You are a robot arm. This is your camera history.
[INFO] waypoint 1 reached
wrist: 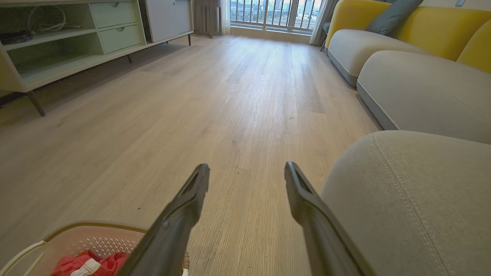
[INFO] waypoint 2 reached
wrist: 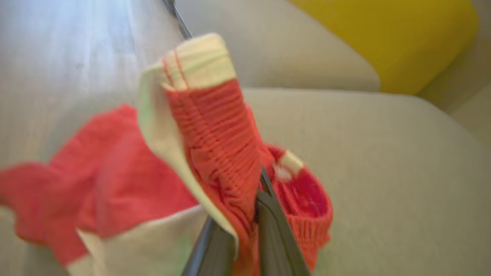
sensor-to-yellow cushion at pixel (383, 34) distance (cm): 78.8
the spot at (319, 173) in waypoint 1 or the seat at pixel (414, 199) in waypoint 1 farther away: spot at (319, 173) in waypoint 1
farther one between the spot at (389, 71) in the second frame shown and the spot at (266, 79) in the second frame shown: spot at (389, 71) in the second frame shown
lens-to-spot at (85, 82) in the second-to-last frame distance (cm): 138.2
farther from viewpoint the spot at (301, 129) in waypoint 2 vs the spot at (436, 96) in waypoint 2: spot at (436, 96) in waypoint 2
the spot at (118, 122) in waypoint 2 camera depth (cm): 17.2
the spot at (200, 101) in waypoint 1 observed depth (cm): 123.1
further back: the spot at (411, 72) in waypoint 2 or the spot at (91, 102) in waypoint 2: spot at (411, 72) in waypoint 2
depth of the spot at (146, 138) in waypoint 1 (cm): 88.1
